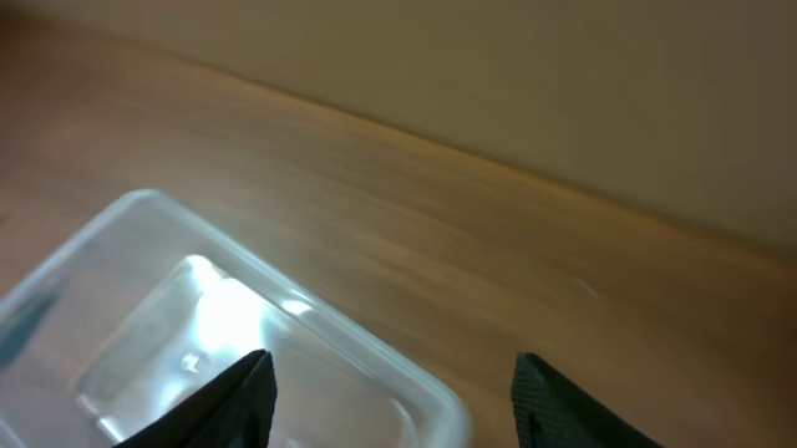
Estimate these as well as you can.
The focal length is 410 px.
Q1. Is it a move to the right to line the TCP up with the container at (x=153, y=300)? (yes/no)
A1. No.

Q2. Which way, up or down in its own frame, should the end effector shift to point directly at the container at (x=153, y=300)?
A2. Down.

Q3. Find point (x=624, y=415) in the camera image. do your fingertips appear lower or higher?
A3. Higher.

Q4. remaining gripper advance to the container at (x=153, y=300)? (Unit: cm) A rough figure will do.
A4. 25 cm.

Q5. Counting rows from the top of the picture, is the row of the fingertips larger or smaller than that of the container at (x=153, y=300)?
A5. Larger.

